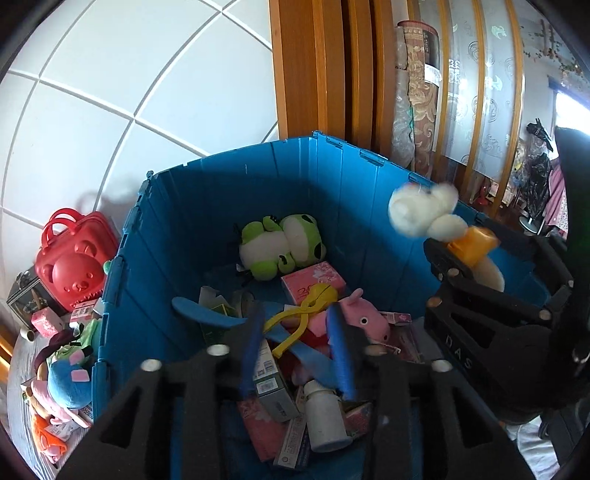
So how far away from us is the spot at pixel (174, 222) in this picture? approx. 42.4 centimetres
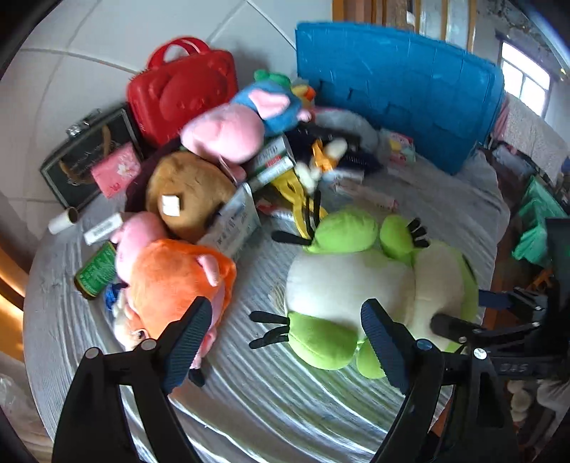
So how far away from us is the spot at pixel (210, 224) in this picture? approx. 23.7 centimetres
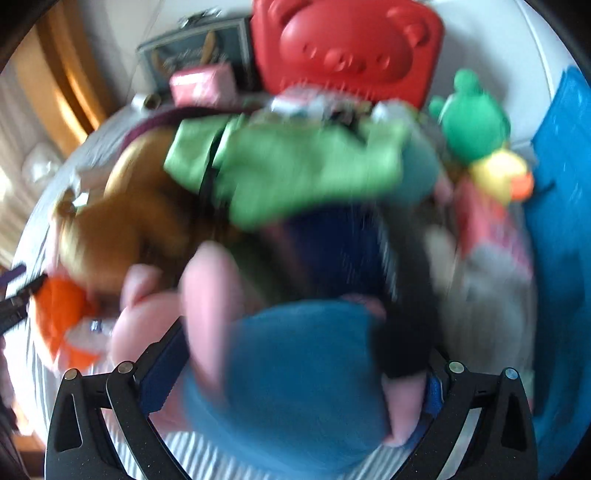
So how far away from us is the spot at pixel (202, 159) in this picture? approx. 13.6 centimetres
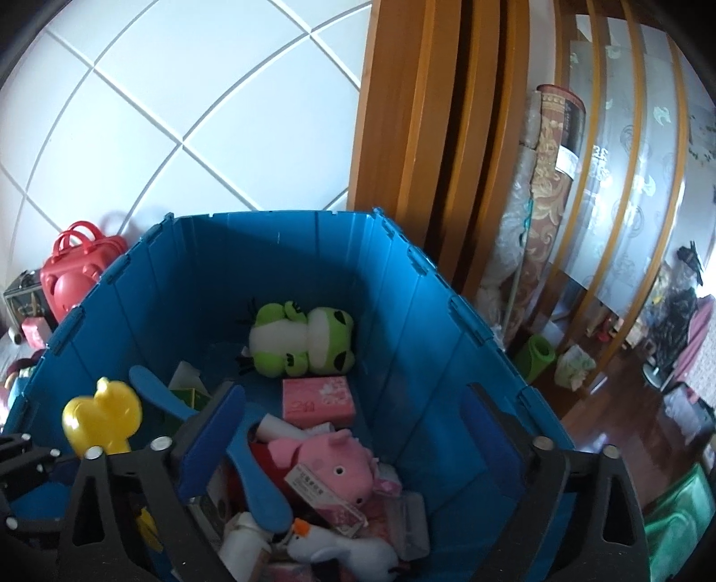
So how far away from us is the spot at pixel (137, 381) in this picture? approx. 24.1 centimetres
